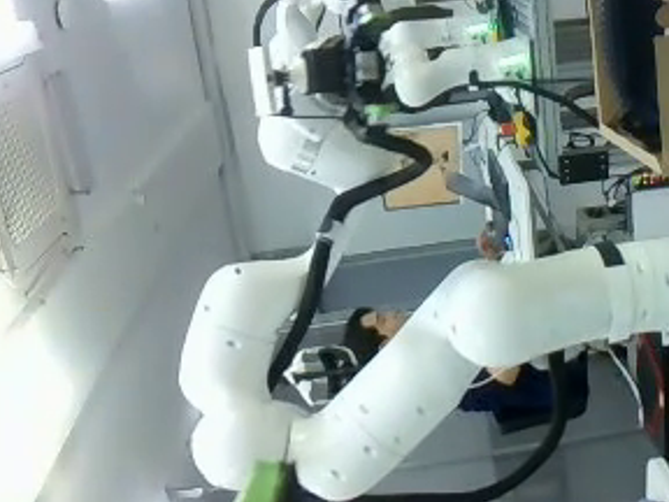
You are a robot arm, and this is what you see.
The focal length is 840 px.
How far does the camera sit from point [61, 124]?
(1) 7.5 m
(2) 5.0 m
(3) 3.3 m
3

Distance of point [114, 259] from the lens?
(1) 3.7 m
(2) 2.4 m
1

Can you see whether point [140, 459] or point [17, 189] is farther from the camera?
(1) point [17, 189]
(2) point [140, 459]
2

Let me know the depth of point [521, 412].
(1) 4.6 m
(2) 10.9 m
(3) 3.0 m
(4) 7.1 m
3

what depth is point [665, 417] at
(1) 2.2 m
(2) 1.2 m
1

